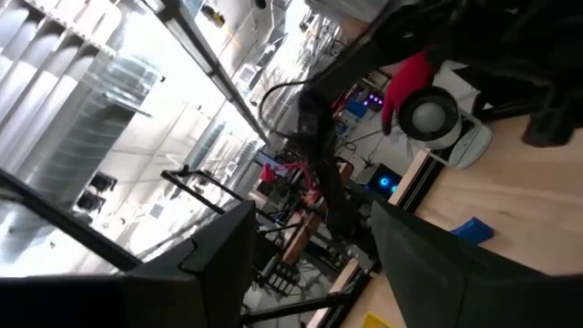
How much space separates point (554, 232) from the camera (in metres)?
0.342

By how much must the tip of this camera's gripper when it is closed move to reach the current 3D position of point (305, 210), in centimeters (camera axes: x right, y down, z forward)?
(10.0, 33.3, 204.6)

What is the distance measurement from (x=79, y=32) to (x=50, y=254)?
7.450 ft

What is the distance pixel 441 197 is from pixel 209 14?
3416 mm

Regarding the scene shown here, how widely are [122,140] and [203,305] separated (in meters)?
3.762

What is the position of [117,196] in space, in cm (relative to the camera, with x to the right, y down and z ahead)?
(-217.5, 43.6, 369.3)

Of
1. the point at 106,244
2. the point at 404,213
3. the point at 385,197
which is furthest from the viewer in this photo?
the point at 385,197

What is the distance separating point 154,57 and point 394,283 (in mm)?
3002

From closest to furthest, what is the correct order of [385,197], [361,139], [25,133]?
[25,133], [385,197], [361,139]

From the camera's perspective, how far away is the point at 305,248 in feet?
6.762

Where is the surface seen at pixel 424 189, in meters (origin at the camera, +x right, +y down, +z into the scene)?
(0.315, 0.064, 0.691)

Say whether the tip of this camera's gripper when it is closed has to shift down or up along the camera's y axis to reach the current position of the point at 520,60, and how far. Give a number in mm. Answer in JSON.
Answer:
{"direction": "up", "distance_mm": 123}

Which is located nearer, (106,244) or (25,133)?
(106,244)

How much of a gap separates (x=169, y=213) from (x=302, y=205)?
10.127 ft

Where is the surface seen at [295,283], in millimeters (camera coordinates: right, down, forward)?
(36, 851, 2059)

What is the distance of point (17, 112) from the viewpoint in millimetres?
1767

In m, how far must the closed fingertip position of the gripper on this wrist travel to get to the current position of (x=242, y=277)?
0.037

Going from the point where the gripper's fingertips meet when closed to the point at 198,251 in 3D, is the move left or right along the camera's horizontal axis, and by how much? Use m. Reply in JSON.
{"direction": "left", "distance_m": 0.031}

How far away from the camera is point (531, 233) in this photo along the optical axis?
14.48 inches

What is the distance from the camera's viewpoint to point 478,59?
321 millimetres

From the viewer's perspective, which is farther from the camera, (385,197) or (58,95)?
(385,197)

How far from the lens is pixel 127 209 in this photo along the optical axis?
3980mm

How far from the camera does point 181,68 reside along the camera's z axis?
351.7cm

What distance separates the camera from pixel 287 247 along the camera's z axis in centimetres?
202.2

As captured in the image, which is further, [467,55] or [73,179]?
[73,179]

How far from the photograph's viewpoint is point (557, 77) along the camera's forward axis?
0.971 ft

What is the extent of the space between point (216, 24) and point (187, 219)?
301.2 centimetres
